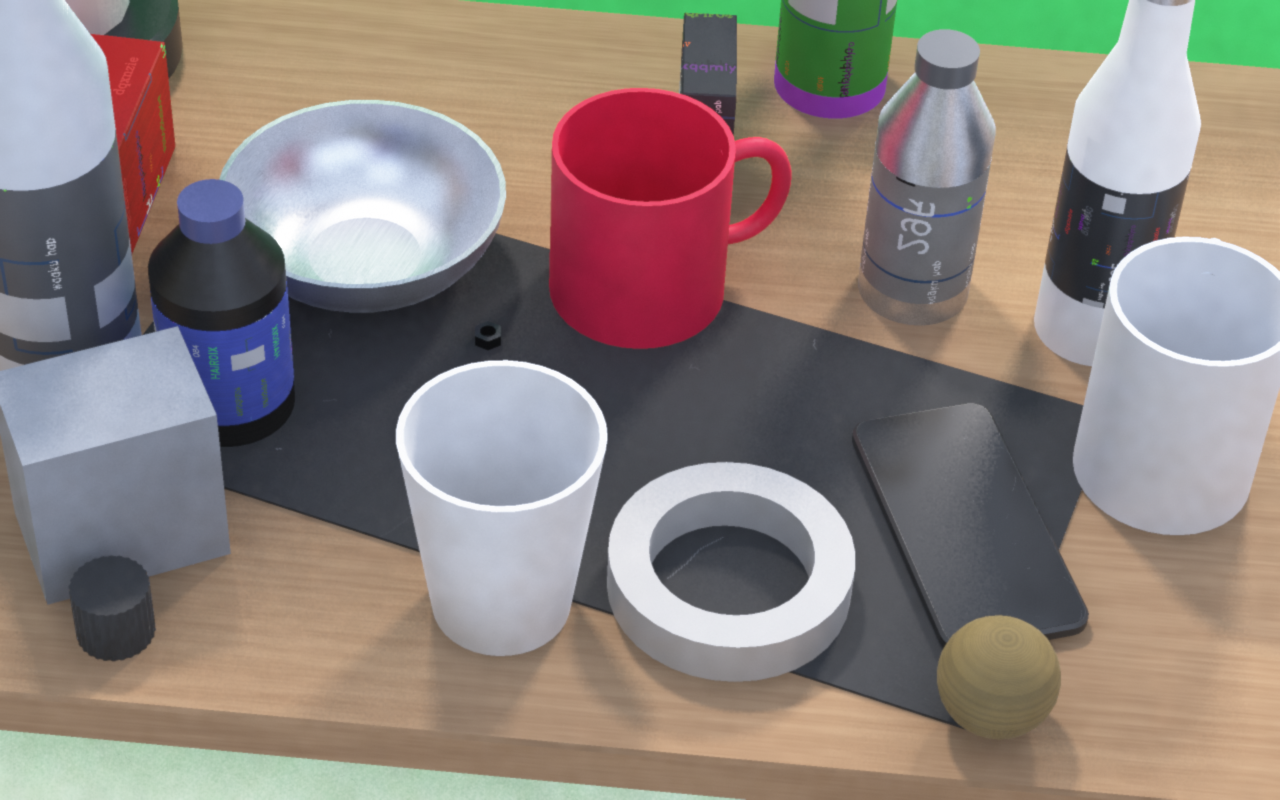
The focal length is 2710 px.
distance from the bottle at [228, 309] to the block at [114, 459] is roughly 0.10 m
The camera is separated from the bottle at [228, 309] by 1.24 m.
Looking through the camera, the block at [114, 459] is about 1.19 m away.
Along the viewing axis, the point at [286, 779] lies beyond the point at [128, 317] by 0.64 m.
